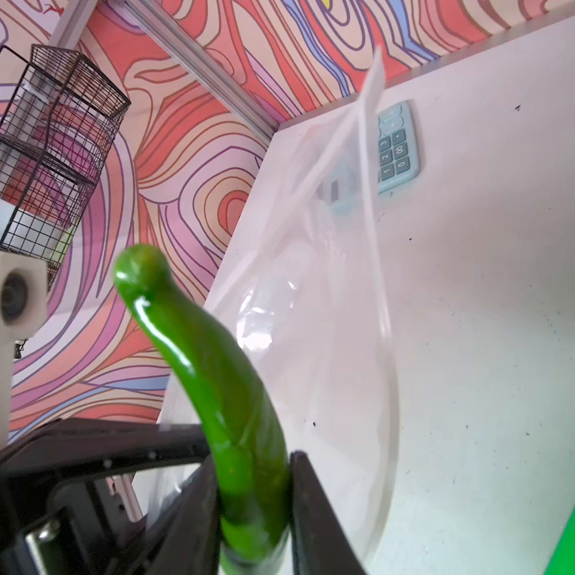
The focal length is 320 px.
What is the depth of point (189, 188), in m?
0.66
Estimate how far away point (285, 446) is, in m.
0.08
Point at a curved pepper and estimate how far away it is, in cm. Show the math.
Pixel: (221, 382)
Edge pixels: (152, 246), (277, 545)
Apparent span = sqrt((277 - 152)^2 + (545 - 246)^2) = 324 px
True span: about 7.5 cm
Distance = focal length * true span / apparent span = 320 * 7.5 / 324 = 7.4 cm
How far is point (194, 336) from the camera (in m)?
0.07
